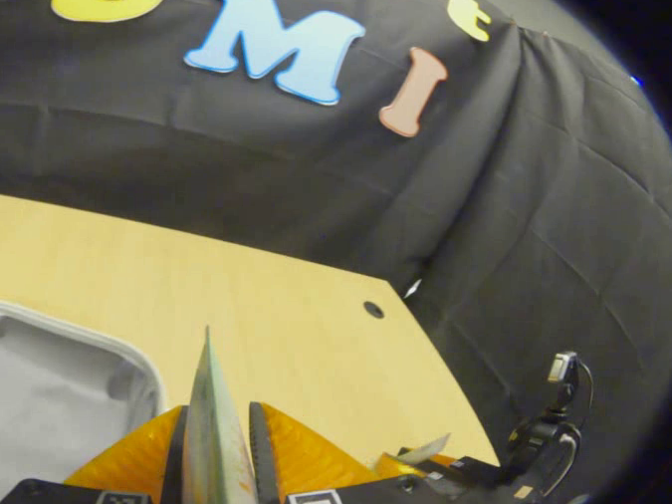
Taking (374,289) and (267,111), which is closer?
(267,111)

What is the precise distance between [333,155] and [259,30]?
1.434 ft

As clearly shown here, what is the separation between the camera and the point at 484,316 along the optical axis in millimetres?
1143

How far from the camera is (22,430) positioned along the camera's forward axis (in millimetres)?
144

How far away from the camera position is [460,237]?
3.808ft

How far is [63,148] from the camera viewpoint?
0.54 metres

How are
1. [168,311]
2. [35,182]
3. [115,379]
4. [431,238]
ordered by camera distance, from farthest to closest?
[431,238]
[35,182]
[168,311]
[115,379]

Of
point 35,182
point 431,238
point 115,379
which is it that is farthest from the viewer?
point 431,238

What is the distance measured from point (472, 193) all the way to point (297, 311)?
0.91 m

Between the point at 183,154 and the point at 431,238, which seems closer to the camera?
the point at 183,154

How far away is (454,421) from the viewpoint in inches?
22.38

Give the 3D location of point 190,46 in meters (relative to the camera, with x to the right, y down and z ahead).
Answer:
(-0.284, -0.578, 0.563)

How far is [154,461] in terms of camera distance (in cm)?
6.7

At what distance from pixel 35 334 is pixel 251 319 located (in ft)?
1.16

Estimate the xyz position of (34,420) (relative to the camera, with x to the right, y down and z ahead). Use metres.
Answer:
(-0.278, 0.197, 0.163)

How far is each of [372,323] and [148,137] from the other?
0.74m

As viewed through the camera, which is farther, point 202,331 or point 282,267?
point 282,267

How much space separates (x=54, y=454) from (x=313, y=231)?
34.56 inches

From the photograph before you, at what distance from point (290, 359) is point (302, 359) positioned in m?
0.02

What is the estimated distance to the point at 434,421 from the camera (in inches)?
21.02

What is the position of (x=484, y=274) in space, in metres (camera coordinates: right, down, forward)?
(0.598, 0.084, 1.160)

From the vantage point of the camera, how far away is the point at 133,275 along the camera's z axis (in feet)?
1.46

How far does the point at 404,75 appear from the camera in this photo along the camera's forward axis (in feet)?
2.67
